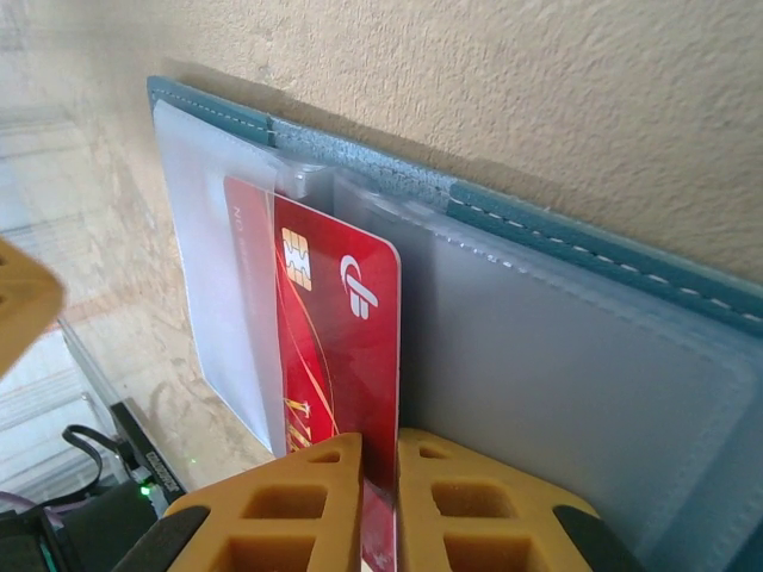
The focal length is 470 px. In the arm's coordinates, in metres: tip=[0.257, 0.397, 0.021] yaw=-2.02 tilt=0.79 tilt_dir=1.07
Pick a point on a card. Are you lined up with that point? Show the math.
Card: at (341, 346)
Going straight down, the gripper lands at: (382, 452)
Error right in the image ≈ -0.007 m
Error up in the image ≈ 0.023 m
Image right, in the arm's axes = (cos(yaw), sin(yaw)) = (cos(-2.02), sin(-2.02)) = (-0.434, -0.901)
Image up, in the arm's axes = (-sin(yaw), cos(yaw)) = (0.901, -0.434)
Move = error right × image right + error up × image up = -0.007 × (-0.434, -0.901) + 0.023 × (0.901, -0.434) = (0.024, -0.004) m
New position = tip + move = (0.257, 0.397) + (0.024, -0.004) = (0.281, 0.393) m
Length of the move = √(0.024² + (-0.004)²) = 0.024 m
Lined up (within 0.02 m)? 0.024 ≥ 0.02, so no
